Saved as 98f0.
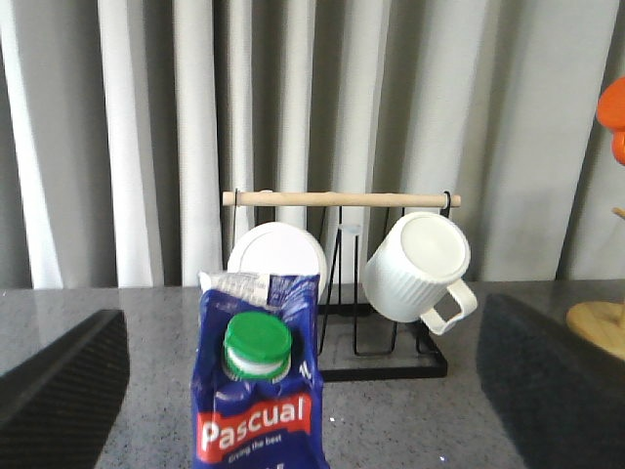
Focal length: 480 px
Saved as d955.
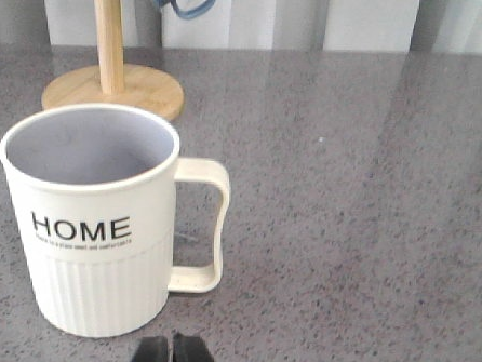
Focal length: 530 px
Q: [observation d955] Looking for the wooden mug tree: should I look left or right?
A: left
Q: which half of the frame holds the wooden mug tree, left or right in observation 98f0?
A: right
